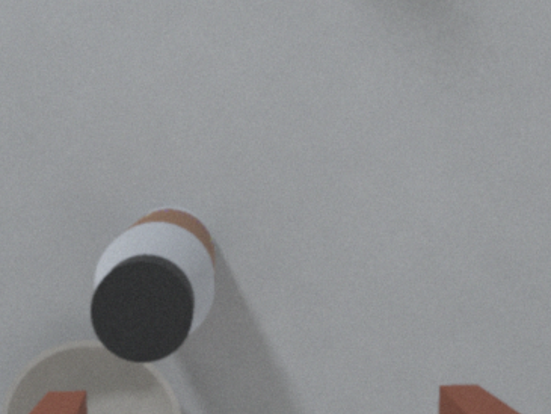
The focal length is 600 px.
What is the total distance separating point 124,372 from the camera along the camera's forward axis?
0.931 ft

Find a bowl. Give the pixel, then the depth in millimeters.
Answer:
[116,407], 286 millimeters

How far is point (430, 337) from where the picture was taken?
303mm

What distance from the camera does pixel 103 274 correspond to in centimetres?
19.1

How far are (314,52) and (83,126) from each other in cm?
11.5

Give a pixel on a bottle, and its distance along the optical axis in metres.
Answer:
[153, 286], 0.169 metres

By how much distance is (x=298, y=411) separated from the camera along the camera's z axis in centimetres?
29.9

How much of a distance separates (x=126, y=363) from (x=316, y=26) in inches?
7.22

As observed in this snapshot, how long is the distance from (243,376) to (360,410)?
5.9 centimetres

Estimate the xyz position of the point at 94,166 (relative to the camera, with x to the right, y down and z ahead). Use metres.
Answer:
(-0.087, -0.019, 0.279)

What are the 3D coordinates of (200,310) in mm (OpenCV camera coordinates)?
(-25, 34, 196)

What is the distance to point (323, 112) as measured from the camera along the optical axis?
28.8cm

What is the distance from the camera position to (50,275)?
281mm

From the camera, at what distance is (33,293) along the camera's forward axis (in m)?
0.281

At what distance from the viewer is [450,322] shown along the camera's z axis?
303 millimetres

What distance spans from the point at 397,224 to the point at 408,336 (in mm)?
55
